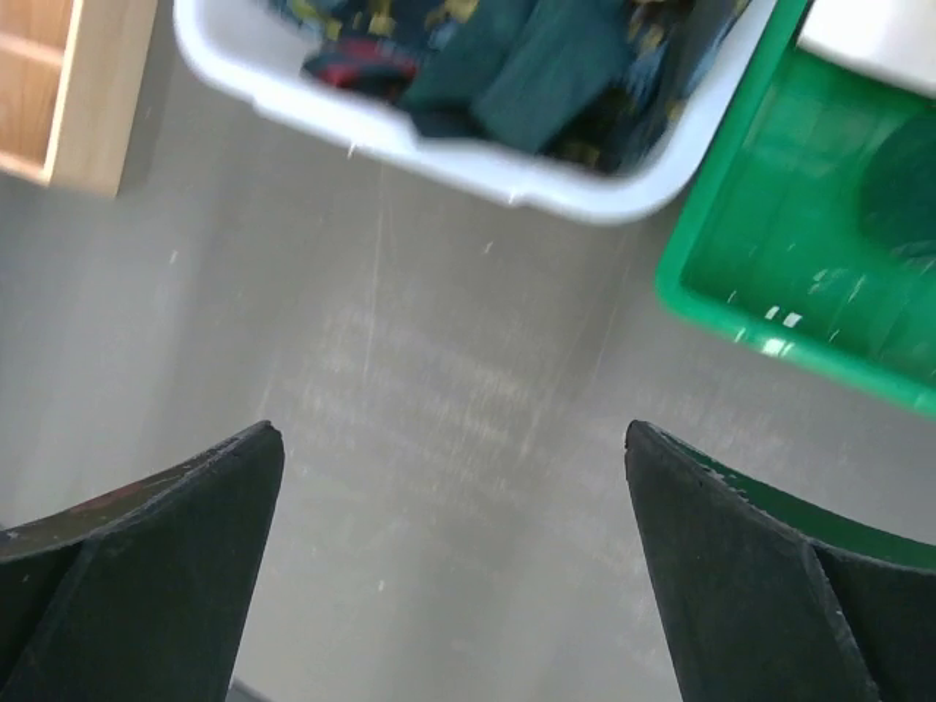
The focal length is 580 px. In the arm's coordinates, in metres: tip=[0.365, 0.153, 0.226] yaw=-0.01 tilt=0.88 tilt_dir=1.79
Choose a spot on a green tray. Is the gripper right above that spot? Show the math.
Green tray: pixel (768, 262)
Where the gripper would land: (549, 380)
Error right in the image ≈ 0.119 m
Error up in the image ≈ 0.068 m
Image right, in the arm's axes = (cos(yaw), sin(yaw)) = (cos(-0.01), sin(-0.01)) = (1.000, -0.010)
Image up, in the arm's axes = (-sin(yaw), cos(yaw)) = (0.010, 1.000)
Move = error right * image right + error up * image up = 0.119 * (1.000, -0.010) + 0.068 * (0.010, 1.000) = (0.120, 0.067) m
Target = tip + move = (0.365, 0.153) + (0.120, 0.067) = (0.485, 0.220) m
Distance to move = sqrt(0.120^2 + 0.067^2) = 0.137 m
Lined up (within 0.02 m)? 0.137 >= 0.02, so no
